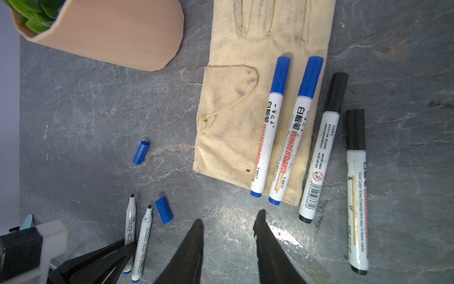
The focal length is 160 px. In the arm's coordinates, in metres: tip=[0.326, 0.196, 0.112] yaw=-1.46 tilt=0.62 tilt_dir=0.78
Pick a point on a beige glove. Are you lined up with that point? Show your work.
Beige glove: at (228, 117)
Going straight down, the gripper lands at: (257, 188)
Gap right in the picture ≈ -0.038 m
Gap up in the picture ≈ 0.073 m
Picture right, in the arm's axes = (cos(yaw), sin(yaw)) = (cos(-1.46), sin(-1.46)) = (0.111, -0.994)
Picture up, in the arm's axes = (-sin(yaw), cos(yaw)) = (0.994, 0.111)
Move = gap right × picture right + gap up × picture up = -0.038 × (0.111, -0.994) + 0.073 × (0.994, 0.111) = (0.068, 0.046) m
Goal = tip + move = (0.326, 0.196) + (0.068, 0.046) = (0.394, 0.242) m
Length of the move = √(0.068² + 0.046²) = 0.082 m
Lined up (within 0.02 m)? 0.082 ≥ 0.02, so no
